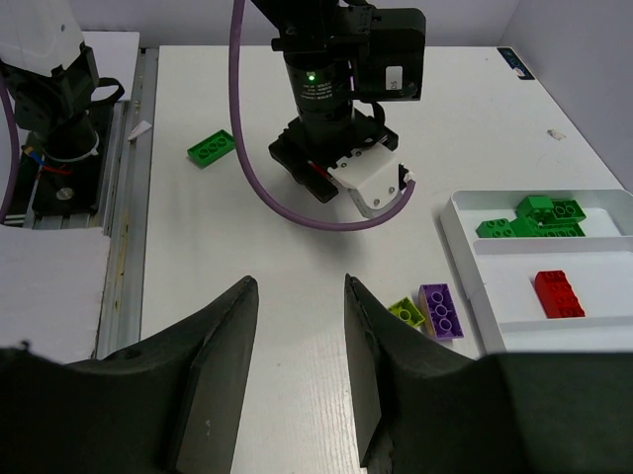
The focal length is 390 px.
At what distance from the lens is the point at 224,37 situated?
0.721 metres

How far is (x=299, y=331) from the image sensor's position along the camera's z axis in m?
0.412

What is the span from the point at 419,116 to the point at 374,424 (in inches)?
25.02

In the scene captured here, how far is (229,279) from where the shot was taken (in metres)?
0.436

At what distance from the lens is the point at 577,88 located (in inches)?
26.11

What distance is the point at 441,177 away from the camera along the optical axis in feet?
1.854

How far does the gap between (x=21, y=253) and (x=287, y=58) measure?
358mm

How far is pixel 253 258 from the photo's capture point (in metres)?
0.455

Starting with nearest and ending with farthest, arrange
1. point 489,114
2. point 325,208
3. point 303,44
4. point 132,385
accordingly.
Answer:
point 132,385
point 303,44
point 325,208
point 489,114

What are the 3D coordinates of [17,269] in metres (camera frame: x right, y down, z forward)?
(-0.322, 0.028, 0.412)

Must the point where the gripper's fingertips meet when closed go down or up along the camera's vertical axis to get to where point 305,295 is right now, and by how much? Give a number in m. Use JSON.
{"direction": "down", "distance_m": 0.043}

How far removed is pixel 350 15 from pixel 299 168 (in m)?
0.164

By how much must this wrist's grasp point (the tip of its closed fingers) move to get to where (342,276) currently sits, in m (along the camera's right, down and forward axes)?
(0.037, 0.022, 0.306)

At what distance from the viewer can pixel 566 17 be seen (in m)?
0.672

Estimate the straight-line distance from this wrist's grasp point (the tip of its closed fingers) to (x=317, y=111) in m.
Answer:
0.253

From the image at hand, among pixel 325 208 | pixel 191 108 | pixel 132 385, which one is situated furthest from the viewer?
pixel 191 108

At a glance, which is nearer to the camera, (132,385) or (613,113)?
(132,385)

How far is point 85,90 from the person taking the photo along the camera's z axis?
427 millimetres

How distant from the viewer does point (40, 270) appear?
41.4cm

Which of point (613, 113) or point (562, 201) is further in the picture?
point (613, 113)

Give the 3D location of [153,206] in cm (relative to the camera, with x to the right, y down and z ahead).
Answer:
(-20.3, -4.5, 48.1)

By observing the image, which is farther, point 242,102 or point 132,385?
point 242,102

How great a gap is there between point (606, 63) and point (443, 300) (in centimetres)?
50.1

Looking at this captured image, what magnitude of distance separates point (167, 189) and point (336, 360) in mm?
303

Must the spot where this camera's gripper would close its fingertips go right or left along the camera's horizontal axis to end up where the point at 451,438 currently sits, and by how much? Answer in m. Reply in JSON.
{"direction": "right", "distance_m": 0.022}

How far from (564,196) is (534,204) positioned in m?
0.057

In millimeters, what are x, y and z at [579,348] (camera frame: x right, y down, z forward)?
(296, 119, 432)
